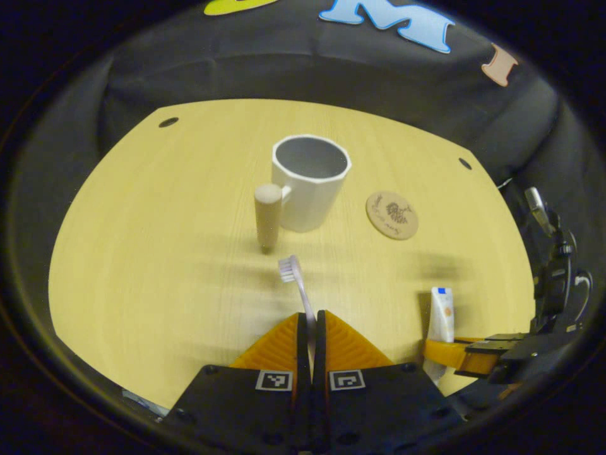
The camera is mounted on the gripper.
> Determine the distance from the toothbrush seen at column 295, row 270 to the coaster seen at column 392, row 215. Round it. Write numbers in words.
twenty-four centimetres
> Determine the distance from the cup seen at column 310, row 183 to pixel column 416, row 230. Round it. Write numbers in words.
twenty-three centimetres
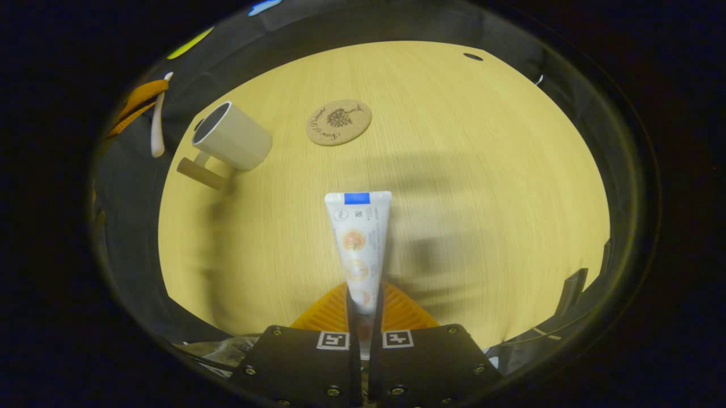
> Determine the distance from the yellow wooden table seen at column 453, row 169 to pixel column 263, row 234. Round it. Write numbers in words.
twenty-five centimetres
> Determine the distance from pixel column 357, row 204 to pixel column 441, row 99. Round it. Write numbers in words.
twenty-four centimetres
